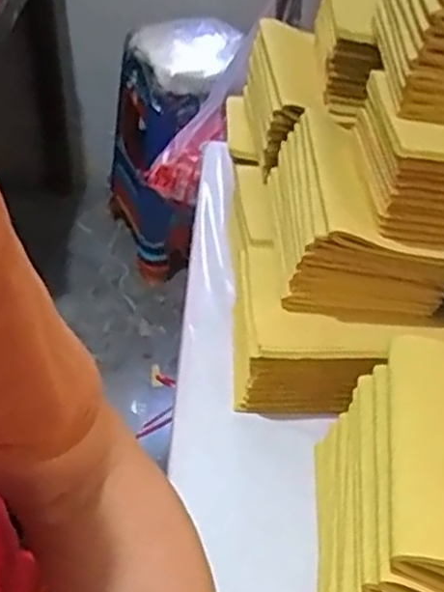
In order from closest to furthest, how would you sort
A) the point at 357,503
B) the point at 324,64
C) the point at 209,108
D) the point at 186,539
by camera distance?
1. the point at 186,539
2. the point at 357,503
3. the point at 324,64
4. the point at 209,108

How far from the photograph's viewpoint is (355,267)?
514 millimetres

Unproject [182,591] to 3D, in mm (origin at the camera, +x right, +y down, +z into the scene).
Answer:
(-17, 130, 306)

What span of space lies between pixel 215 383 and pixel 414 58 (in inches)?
11.37

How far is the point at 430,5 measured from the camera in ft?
1.487

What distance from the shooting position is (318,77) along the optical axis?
0.642 meters

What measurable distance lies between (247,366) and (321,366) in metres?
0.054

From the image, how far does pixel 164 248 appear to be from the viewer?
208.5cm

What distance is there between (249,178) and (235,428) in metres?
0.235

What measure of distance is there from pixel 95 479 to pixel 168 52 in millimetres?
1703

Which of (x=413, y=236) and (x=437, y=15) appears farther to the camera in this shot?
(x=413, y=236)

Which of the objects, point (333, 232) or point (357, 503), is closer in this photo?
point (357, 503)

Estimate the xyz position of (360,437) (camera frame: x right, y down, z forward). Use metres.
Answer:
(0.091, 0.093, 0.460)

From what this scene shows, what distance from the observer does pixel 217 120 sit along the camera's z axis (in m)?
1.472

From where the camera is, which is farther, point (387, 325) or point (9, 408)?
point (387, 325)

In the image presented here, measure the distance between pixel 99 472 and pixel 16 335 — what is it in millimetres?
90

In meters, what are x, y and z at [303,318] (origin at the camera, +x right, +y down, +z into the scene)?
(0.062, 0.018, 0.540)

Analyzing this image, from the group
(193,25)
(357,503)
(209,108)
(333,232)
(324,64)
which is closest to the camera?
(357,503)

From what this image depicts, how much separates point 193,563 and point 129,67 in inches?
66.44

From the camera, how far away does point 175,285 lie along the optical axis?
212.0 cm

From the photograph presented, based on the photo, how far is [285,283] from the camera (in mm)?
538

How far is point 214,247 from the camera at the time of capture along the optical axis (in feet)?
2.369

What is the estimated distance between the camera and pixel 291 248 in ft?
1.770
